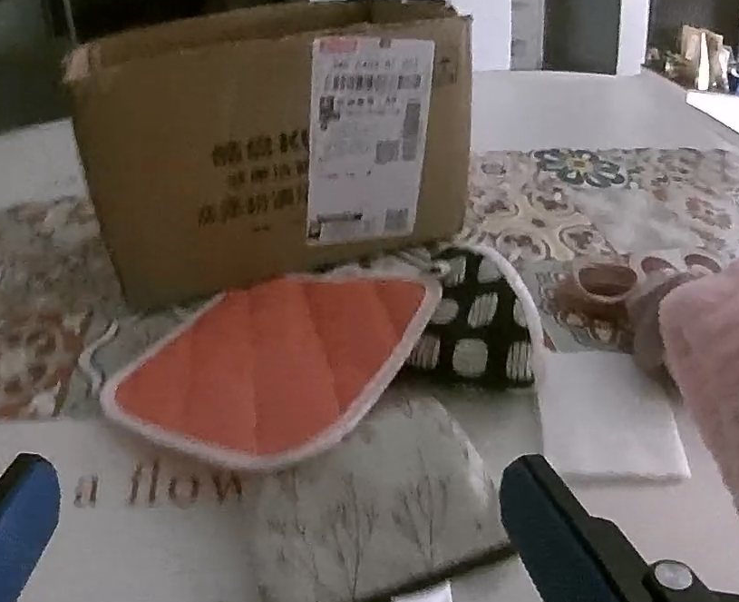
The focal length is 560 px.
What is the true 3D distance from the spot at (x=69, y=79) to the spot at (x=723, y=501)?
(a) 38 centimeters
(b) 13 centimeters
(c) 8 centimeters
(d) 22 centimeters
a

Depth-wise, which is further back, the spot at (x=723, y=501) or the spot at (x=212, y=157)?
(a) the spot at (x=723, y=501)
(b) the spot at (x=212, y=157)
b

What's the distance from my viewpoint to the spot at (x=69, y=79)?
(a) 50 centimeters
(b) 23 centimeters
b

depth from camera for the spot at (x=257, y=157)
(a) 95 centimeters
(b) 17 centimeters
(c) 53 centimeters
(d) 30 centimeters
d

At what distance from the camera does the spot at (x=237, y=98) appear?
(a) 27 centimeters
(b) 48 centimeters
a

